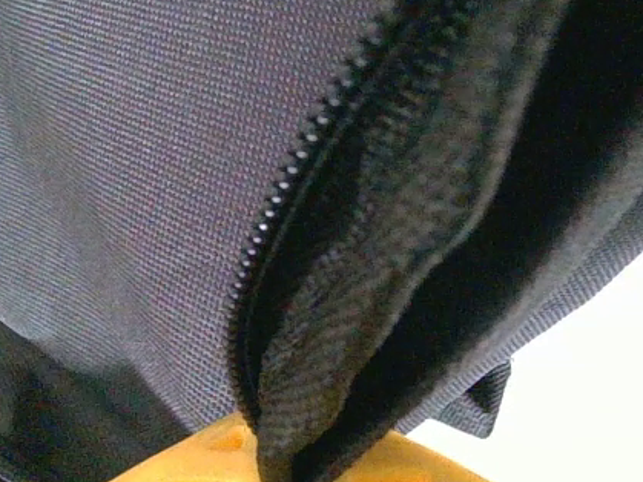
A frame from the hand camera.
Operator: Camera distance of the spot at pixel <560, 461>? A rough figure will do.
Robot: Approximately 16 cm.
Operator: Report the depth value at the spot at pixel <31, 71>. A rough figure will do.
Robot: Approximately 15 cm.
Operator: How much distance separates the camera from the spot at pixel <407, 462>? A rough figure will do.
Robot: Approximately 7 cm.
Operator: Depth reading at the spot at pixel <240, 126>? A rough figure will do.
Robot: Approximately 12 cm.
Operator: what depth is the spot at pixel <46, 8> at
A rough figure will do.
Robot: Approximately 14 cm.
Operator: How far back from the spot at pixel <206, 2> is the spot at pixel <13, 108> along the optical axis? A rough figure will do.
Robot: Approximately 4 cm.
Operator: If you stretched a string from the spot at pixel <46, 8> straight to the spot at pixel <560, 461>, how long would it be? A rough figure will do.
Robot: Approximately 18 cm.
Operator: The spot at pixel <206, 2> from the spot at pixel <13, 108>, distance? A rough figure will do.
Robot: Approximately 7 cm.
